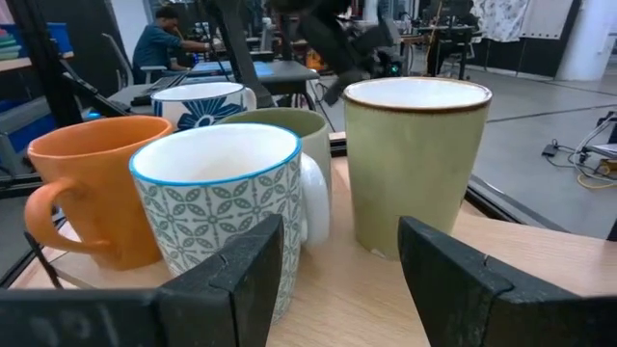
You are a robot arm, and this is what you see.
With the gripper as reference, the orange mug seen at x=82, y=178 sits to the left.
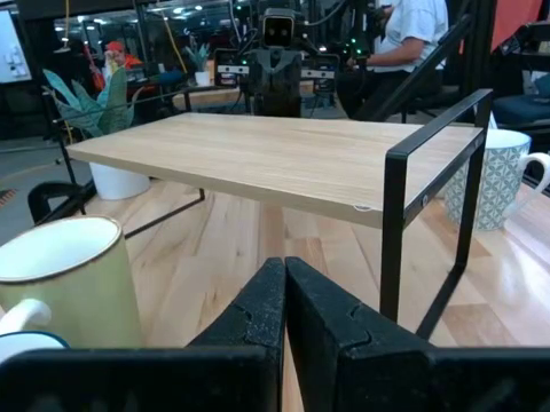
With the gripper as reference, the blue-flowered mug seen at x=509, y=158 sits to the right.
